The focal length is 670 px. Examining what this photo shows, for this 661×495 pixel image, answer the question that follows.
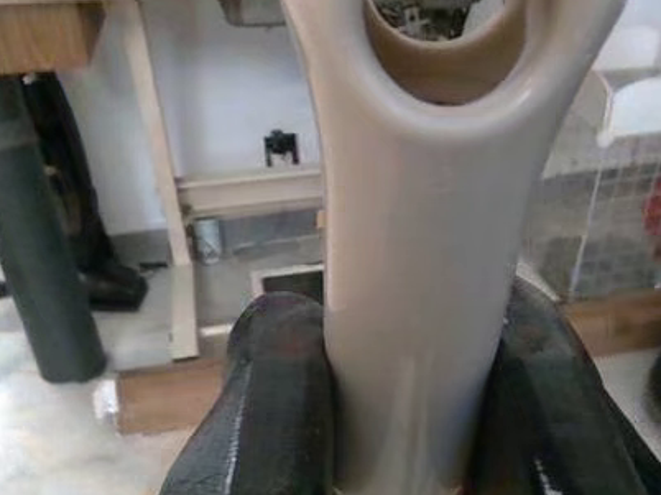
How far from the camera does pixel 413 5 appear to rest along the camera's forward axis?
1112 mm

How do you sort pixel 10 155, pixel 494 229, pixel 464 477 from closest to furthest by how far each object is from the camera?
pixel 494 229 → pixel 464 477 → pixel 10 155

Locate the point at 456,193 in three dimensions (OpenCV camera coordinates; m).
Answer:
(0.011, -0.005, 0.061)

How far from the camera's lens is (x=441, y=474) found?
8.4 centimetres

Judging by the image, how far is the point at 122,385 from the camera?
1.143 metres

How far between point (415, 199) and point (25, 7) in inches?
39.43

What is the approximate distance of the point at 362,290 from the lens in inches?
2.74

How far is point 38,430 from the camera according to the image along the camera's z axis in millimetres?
1193

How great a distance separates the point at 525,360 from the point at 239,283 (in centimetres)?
149.8

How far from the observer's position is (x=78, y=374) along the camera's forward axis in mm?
1281

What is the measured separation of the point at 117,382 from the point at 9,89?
500 mm

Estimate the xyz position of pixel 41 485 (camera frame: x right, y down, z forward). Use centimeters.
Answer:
(-47.2, 39.0, 108.3)

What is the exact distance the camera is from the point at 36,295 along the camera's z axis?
1.179 m

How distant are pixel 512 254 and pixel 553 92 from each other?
0.017 m

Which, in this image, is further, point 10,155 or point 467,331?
point 10,155

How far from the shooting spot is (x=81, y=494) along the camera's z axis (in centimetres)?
106.7

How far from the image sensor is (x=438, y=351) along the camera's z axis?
7.1 cm

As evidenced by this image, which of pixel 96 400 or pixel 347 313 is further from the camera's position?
pixel 96 400

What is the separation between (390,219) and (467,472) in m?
0.043

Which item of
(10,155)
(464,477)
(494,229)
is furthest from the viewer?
(10,155)

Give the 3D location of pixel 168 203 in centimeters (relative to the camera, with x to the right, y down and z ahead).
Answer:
(-33.1, -9.0, 138.8)

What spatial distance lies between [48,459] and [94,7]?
74.0cm
